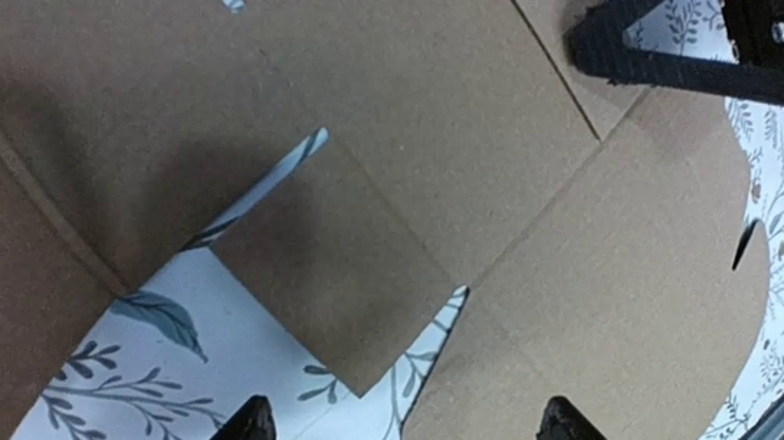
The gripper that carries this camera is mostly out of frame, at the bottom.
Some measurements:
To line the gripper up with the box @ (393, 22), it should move four millimetres to the left and seventy millimetres up.
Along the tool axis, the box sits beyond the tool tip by sixty-seven millimetres.
